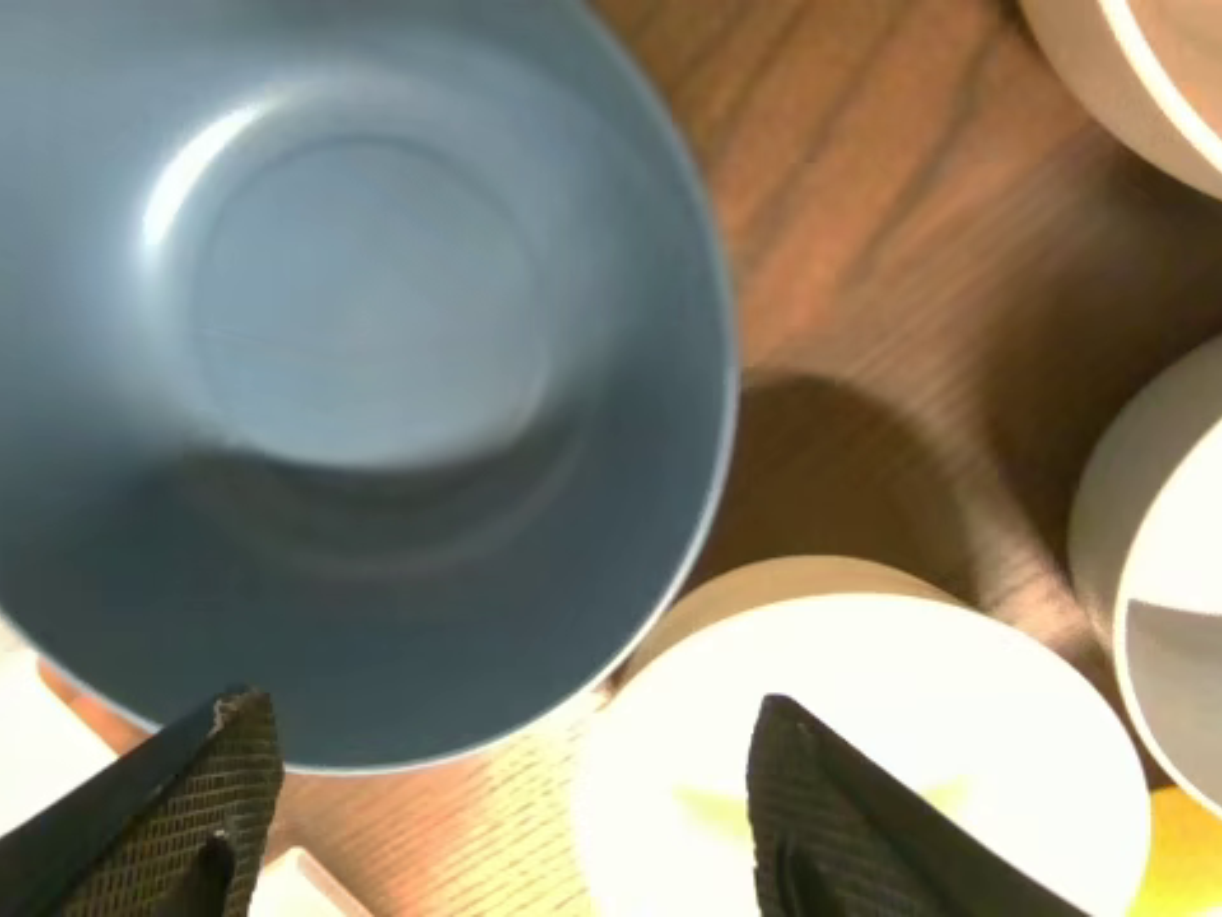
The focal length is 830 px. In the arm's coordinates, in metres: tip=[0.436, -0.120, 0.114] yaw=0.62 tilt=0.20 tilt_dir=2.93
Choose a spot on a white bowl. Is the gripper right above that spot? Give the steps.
White bowl: at (953, 699)
Spot straight below the gripper: (566, 471)
Offset right in the picture: about 0.097 m
Offset up in the picture: about -0.053 m
Picture right, in the arm's axes = (cos(yaw), sin(yaw)) = (cos(0.62), sin(0.62)) = (0.814, 0.581)
Picture up, in the arm's axes = (-sin(yaw), cos(yaw)) = (-0.581, 0.814)
Move = offset right * picture right + offset up * picture up = 0.097 * (0.814, 0.581) + (-0.053) * (-0.581, 0.814) = (0.110, 0.013) m
New position = tip + move = (0.436, -0.120) + (0.110, 0.013) = (0.546, -0.107) m
Distance to move = sqrt(0.110^2 + 0.013^2) = 0.111 m
Lined up (within 0.02 m)? 0.111 >= 0.02, so no
